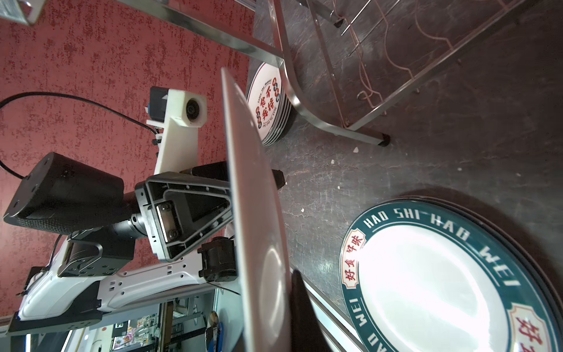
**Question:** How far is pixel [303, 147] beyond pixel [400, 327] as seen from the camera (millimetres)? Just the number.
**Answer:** 189

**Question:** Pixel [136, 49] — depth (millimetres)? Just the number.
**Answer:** 588

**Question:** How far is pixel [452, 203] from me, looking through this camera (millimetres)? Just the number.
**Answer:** 201

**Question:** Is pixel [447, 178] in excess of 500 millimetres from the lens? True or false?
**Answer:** False

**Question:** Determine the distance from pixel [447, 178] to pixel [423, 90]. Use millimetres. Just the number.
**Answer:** 99

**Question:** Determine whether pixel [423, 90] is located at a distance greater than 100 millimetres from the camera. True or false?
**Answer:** True

